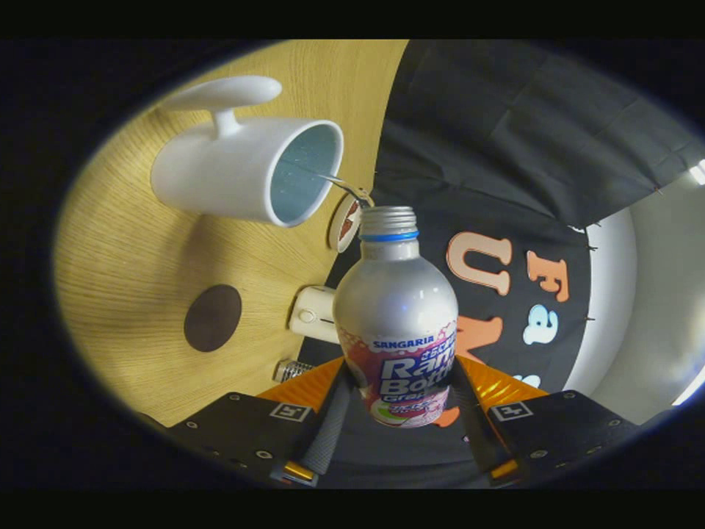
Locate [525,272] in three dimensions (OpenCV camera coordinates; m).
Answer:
(0.649, 0.028, 0.741)

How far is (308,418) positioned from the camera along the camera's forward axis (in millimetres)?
71

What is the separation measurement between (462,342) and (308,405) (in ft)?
2.523

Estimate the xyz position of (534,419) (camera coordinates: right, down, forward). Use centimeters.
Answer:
(6.1, 6.4, 4.8)

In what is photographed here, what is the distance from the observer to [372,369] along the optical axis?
0.346ft

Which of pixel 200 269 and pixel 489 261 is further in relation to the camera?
pixel 489 261

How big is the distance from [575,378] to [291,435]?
5.921 feet

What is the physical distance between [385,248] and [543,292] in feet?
3.153

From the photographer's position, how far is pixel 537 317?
69.6 centimetres

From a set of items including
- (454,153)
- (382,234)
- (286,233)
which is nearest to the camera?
(382,234)

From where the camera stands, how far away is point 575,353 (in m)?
0.652

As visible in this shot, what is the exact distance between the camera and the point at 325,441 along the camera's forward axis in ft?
0.234

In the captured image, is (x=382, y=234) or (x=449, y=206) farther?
(x=449, y=206)

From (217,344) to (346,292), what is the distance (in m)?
0.196

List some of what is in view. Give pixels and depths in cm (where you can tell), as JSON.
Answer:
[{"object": "table", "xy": [117, 257]}, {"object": "bottle", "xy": [396, 316], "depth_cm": 9.3}, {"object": "dark coaster", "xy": [211, 317], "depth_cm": 19.5}, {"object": "cup", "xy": [250, 173]}]

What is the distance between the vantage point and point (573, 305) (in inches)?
27.52

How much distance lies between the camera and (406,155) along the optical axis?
747mm

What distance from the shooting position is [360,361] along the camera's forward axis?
108mm
